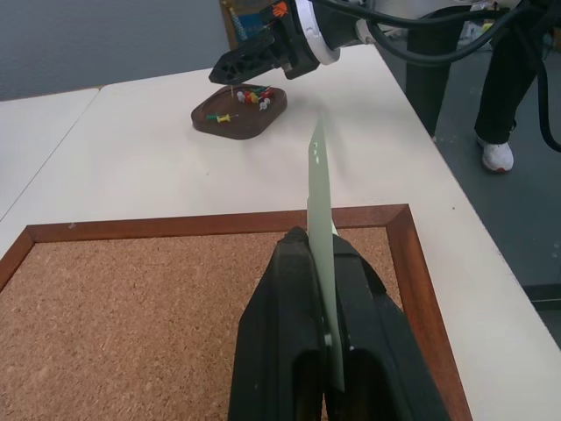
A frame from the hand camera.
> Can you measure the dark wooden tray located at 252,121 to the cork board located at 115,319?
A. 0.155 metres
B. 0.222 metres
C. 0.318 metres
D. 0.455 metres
B. 0.222 metres
